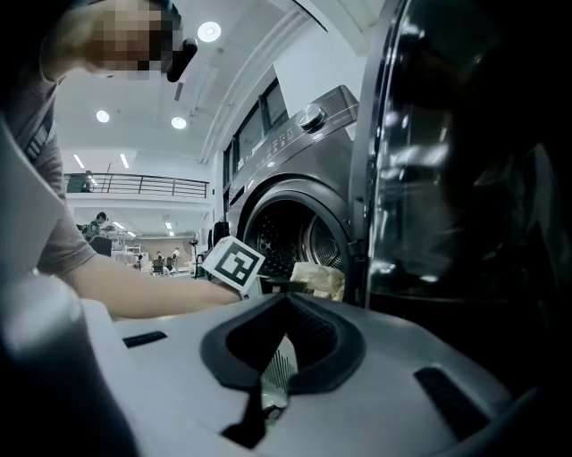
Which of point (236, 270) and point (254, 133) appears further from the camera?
point (254, 133)

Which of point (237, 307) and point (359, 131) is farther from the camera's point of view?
point (359, 131)

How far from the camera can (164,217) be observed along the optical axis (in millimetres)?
4001

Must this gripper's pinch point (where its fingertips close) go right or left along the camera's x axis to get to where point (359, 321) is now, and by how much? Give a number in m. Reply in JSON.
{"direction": "right", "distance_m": 0.047}

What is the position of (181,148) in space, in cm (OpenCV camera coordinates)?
(-403.5, -304.9, 403.1)

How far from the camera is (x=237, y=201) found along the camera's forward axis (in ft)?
1.569

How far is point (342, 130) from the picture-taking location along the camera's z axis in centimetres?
20.0

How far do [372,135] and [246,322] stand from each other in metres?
0.168

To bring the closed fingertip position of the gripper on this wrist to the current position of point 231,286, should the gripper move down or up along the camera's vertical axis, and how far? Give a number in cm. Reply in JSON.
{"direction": "down", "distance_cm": 3.1}

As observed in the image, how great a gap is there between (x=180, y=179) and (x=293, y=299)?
6049 millimetres

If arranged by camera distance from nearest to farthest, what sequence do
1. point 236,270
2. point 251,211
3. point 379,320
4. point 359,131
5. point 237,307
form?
1. point 379,320
2. point 237,307
3. point 359,131
4. point 236,270
5. point 251,211

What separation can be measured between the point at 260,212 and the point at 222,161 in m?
5.199

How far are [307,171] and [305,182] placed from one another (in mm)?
28

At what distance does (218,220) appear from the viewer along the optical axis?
3921 mm

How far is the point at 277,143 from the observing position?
31.8 centimetres

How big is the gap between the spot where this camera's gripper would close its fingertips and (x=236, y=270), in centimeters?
10.1

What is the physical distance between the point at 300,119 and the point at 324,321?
34.2 cm

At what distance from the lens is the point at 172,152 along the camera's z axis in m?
3.964

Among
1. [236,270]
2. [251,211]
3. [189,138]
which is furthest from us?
[189,138]

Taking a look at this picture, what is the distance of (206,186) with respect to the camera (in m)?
4.860

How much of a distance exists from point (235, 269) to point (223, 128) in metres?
5.294

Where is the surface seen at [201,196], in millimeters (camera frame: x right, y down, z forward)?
(-3270, -1167, 4685)

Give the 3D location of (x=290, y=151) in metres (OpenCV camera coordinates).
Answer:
(0.010, -0.173, 0.284)

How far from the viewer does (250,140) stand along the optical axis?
10.454 feet

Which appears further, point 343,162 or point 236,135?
point 236,135

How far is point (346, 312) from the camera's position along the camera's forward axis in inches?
2.71

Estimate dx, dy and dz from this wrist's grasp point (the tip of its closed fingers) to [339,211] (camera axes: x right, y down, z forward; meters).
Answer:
(0.099, -0.078, 0.115)
